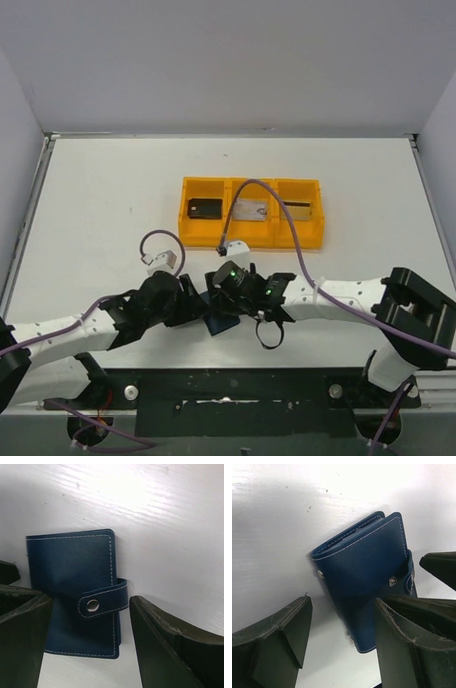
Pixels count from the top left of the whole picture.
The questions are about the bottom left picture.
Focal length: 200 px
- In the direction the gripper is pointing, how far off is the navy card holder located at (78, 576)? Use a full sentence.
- Counting only the direction the gripper points, the navy card holder located at (78, 576) is ahead of the jaw tips by 0.8 inches.
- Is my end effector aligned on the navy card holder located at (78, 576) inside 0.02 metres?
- yes
